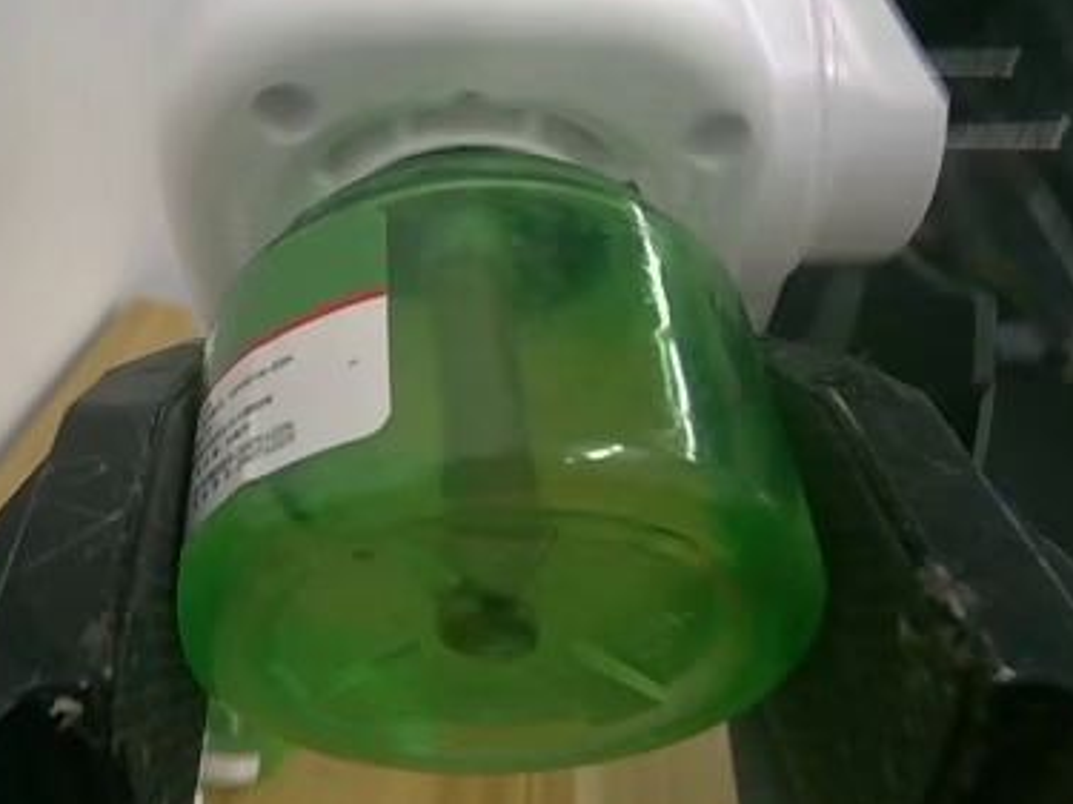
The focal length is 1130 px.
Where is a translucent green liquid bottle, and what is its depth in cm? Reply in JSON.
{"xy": [505, 479], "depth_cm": 6.3}
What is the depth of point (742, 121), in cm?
8.8
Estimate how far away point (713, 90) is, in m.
0.086
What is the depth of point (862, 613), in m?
0.067
